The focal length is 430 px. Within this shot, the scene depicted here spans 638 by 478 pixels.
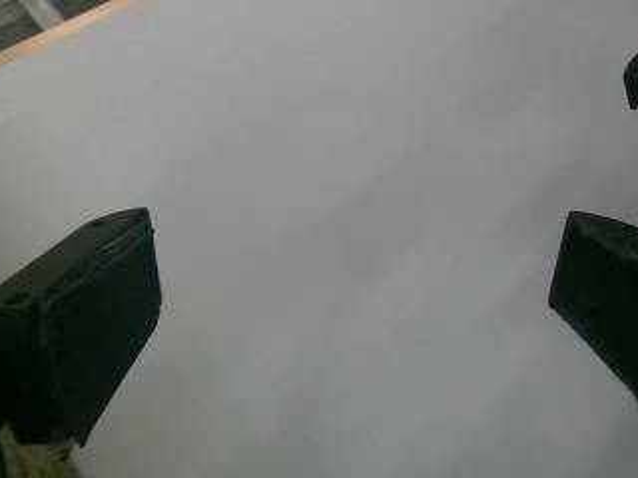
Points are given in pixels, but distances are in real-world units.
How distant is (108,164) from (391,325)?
192 millimetres

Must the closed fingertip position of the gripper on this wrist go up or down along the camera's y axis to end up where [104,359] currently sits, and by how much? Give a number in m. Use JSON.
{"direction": "down", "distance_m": 0.019}

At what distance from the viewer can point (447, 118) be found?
0.909 feet

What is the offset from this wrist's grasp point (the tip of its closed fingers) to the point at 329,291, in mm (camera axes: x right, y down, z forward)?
(-6, 26, 115)

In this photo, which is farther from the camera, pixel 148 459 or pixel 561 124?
pixel 561 124

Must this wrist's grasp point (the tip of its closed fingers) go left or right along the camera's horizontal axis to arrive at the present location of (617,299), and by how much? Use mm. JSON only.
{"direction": "right", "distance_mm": 40}

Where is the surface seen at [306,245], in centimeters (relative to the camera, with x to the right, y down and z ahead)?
(-0.7, 0.4, 23.8)

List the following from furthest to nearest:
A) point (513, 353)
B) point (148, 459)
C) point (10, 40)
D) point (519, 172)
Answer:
point (10, 40) → point (519, 172) → point (513, 353) → point (148, 459)

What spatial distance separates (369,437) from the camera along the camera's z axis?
0.642ft

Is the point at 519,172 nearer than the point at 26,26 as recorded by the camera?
Yes

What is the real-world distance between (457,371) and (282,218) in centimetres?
12.2

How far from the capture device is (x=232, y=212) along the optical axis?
248 millimetres

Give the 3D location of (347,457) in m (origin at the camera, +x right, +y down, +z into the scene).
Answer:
(0.013, 0.097, 0.192)

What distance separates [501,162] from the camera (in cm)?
26.2

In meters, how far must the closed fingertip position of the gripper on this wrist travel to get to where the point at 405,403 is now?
0.122

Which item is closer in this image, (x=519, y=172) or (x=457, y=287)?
(x=457, y=287)

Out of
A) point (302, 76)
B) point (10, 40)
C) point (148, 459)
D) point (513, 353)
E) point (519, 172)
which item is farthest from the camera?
point (10, 40)

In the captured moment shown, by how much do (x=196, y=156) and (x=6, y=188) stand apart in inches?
4.35

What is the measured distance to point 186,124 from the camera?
27.6 centimetres

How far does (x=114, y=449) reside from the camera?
0.632ft

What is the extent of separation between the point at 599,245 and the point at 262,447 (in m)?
0.167

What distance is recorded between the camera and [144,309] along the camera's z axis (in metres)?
0.086

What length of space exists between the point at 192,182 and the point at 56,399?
205mm

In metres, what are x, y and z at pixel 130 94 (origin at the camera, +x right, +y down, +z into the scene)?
(-0.125, -0.096, 0.288)

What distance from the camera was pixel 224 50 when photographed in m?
0.305

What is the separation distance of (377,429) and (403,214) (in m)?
0.115

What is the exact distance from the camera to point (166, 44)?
0.308 meters
